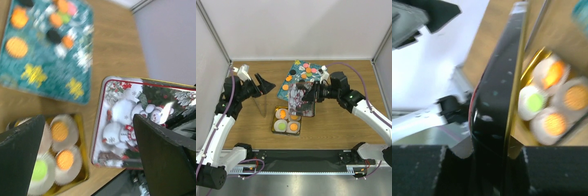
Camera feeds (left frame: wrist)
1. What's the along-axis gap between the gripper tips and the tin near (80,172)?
Still 3.7 centimetres.
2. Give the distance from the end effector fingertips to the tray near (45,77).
The tray near (45,77) is 31.2 centimetres away.
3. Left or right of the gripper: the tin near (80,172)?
Looks like left.
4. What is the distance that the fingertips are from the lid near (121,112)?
12.7 centimetres, roughly.
